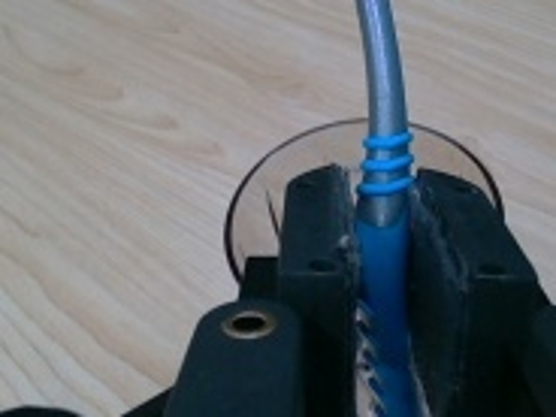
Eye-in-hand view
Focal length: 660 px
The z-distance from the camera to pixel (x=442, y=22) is 39 cm.
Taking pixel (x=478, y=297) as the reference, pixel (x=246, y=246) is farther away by 12 cm.
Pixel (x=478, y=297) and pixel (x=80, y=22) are 44 cm apart.
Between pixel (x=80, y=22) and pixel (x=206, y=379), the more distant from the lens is pixel (x=80, y=22).
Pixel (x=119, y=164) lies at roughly 36 cm from the camera.
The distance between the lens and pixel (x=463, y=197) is 10 cm.
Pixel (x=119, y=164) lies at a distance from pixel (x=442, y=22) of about 21 cm.
